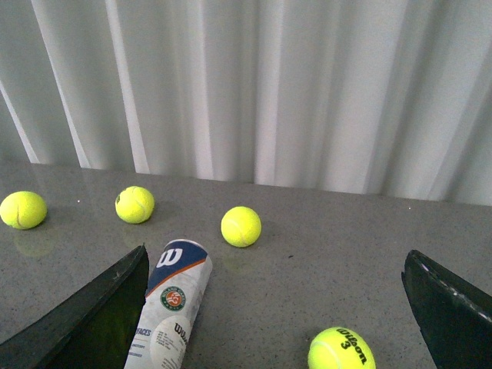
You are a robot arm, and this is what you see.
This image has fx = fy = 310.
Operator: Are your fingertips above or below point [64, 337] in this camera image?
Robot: Above
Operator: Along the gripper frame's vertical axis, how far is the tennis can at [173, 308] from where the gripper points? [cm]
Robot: 21.2 cm down
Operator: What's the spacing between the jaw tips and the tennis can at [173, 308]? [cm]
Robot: About 27.2 cm
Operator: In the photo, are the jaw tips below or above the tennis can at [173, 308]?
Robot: Above
